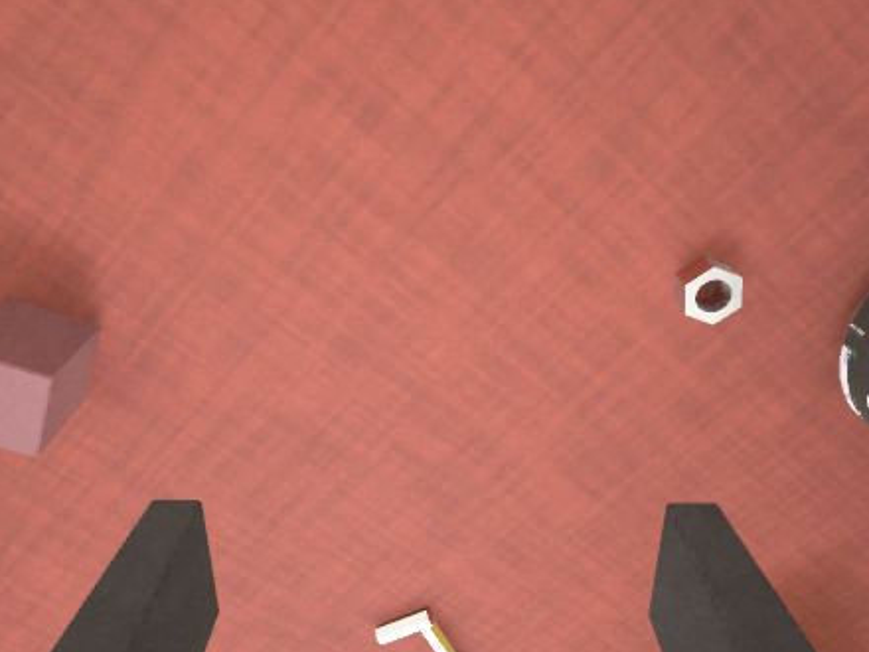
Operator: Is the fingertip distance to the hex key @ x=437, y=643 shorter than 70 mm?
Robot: No
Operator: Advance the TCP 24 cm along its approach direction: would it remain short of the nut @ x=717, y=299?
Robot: No
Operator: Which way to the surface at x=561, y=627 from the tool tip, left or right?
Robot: Right
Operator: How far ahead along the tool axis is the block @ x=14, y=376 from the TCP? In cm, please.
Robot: 7 cm
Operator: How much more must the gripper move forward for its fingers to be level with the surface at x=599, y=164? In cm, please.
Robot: 10 cm
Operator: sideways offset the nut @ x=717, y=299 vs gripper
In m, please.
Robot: 0.08 m to the right
